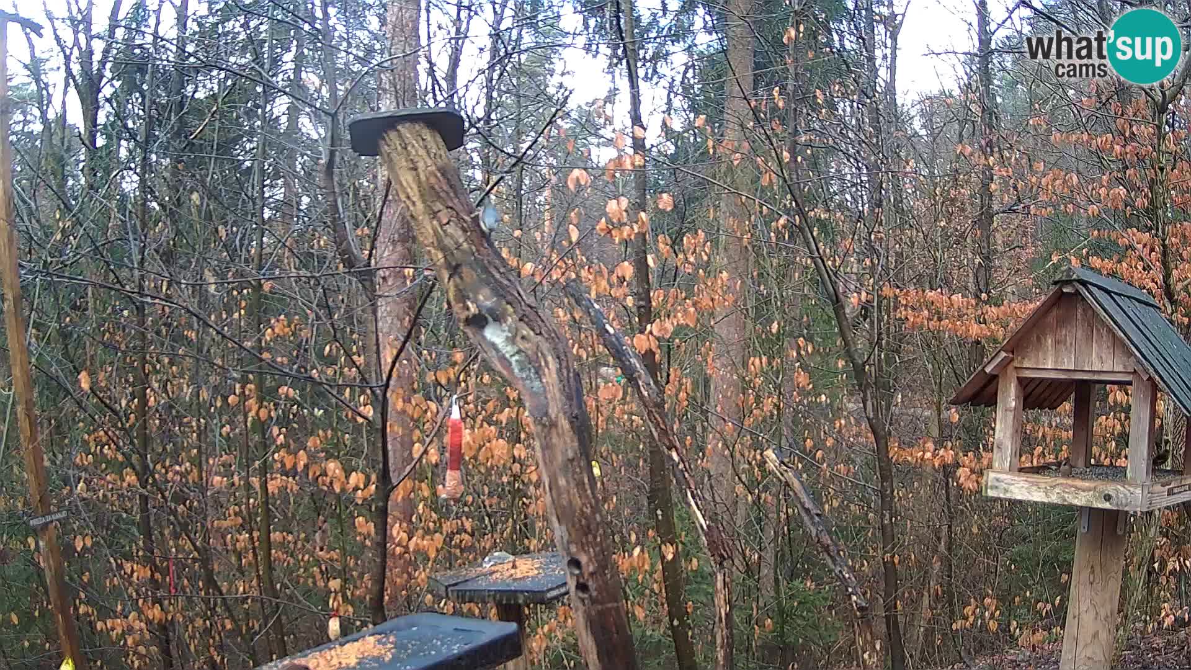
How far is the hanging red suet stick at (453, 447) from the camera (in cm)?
320.1
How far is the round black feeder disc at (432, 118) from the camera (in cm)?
318.9
